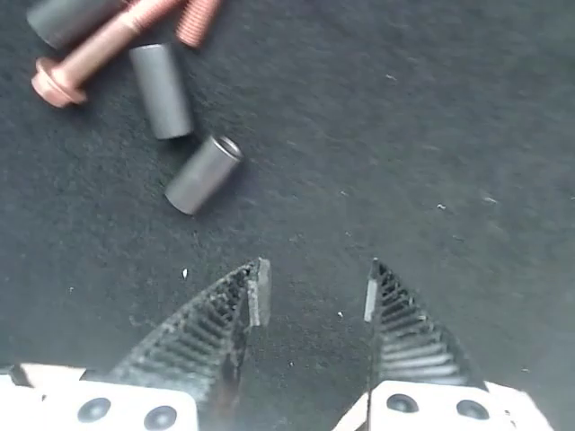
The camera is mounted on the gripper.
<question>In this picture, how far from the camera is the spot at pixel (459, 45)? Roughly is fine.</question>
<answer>16 centimetres</answer>
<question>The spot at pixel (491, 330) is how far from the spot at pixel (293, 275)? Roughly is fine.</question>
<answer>10 centimetres</answer>
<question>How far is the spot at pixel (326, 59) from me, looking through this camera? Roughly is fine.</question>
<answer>16 centimetres</answer>
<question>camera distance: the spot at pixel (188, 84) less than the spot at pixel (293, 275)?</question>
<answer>yes</answer>
